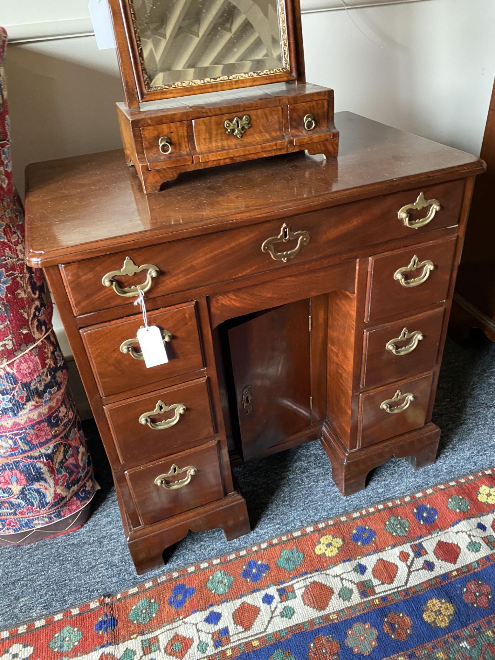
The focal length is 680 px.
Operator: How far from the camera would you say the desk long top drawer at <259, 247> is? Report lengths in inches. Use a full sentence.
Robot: The desk long top drawer at <259, 247> sits 40.9 inches from the camera.
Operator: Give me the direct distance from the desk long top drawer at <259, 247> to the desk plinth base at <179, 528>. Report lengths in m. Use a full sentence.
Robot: The actual distance between the desk long top drawer at <259, 247> and the desk plinth base at <179, 528> is close to 0.566 meters.
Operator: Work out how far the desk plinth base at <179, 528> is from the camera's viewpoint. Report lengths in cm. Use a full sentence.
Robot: The distance from the camera to the desk plinth base at <179, 528> is 127.3 centimeters.
